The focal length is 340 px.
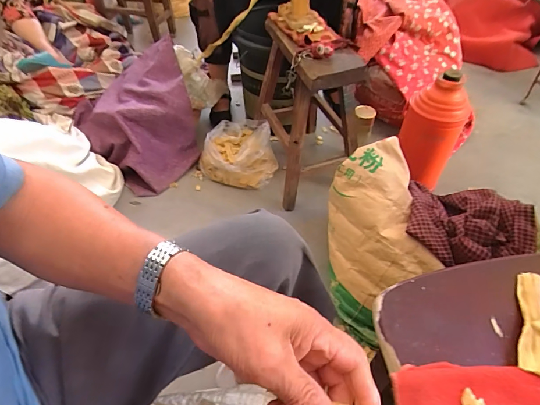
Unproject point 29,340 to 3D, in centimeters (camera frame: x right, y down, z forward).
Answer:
(-24.7, 14.1, 35.3)

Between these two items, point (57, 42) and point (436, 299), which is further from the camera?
point (57, 42)

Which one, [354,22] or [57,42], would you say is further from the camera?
[57,42]

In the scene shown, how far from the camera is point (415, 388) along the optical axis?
31.8 cm

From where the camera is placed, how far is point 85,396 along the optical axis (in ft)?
1.152

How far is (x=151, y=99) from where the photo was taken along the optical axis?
1.159m

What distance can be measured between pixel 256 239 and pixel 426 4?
1367 millimetres

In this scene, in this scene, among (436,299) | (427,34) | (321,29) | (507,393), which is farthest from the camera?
(427,34)

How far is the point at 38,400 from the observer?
1.064 feet

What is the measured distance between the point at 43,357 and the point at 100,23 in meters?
1.723

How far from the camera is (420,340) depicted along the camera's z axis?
1.172 feet

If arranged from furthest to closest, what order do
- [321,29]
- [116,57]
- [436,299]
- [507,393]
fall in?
[116,57]
[321,29]
[436,299]
[507,393]

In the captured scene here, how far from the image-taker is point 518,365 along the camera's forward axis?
1.082ft

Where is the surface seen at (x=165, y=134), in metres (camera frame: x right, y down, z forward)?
(-0.353, -0.231, 1.162)

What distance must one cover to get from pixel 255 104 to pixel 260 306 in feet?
3.671

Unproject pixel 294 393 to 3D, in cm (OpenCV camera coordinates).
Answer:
(1.5, 11.9, 21.4)

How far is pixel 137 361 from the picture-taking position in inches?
14.49

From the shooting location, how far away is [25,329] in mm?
357

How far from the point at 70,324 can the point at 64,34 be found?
165.1 cm

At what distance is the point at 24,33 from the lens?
1.474 meters

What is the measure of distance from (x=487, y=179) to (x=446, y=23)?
57.6 centimetres

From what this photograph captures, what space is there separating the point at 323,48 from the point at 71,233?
72.6 centimetres

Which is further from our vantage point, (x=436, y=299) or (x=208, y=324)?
(x=436, y=299)
